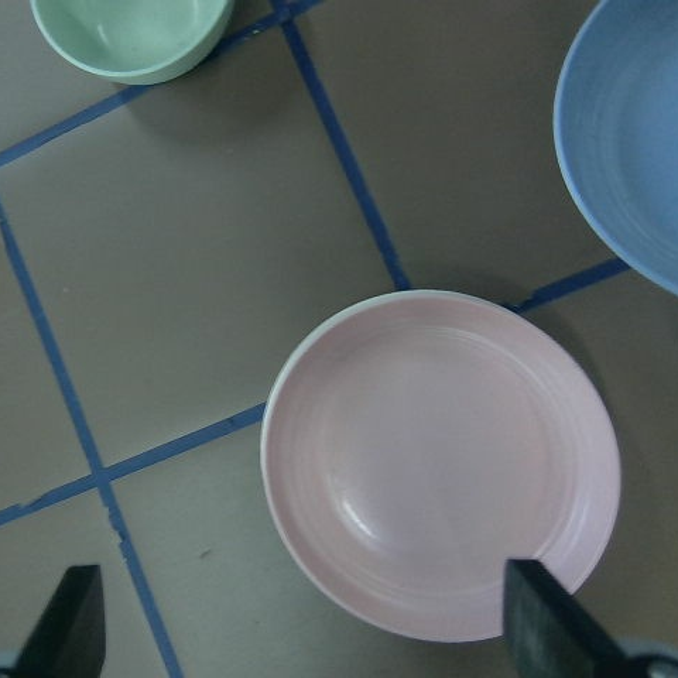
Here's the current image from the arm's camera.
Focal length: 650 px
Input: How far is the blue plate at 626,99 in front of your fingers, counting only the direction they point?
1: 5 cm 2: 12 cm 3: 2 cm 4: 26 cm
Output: 4
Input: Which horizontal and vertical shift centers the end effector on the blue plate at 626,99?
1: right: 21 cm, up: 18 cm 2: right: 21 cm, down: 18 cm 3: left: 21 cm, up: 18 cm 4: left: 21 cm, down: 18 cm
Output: 1
